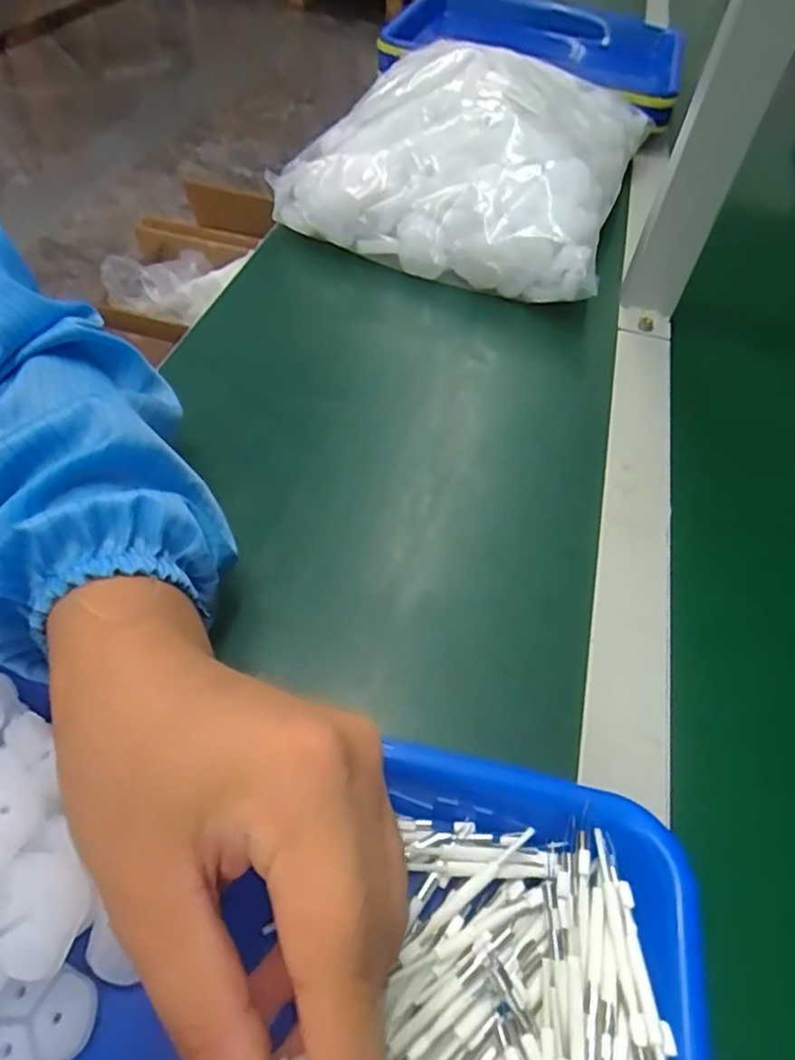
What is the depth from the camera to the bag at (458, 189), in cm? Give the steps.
Opposite edges: (269, 179), (597, 286)
Physical size parallel to the image plane ≈ 31.0 cm
Size in pixels = √((597 - 269)² + (286 - 179)²) = 345 px
Focal length ≈ 630 px
Depth = focal length · physical size / size in pixels = 630 · 31.0 / 345 = 56.6 cm
